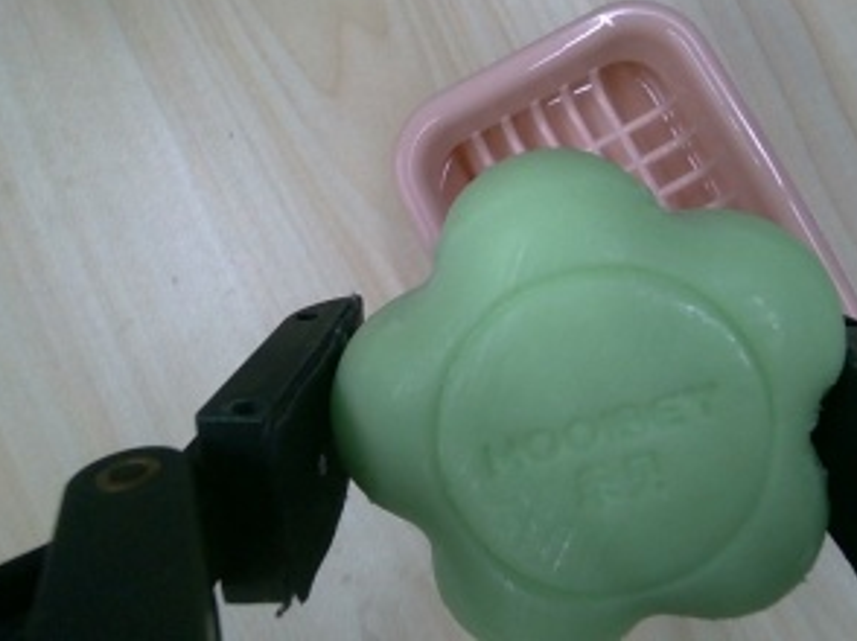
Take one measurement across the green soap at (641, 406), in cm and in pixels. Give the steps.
Actual size: about 4.9 cm
Endpoints: (339, 375), (811, 424)
Apparent size = sqrt((811 - 339)^2 + (424 - 375)^2) = 475 px
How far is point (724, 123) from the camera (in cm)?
15.5
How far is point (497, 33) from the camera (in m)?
0.189
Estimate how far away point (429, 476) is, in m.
0.063
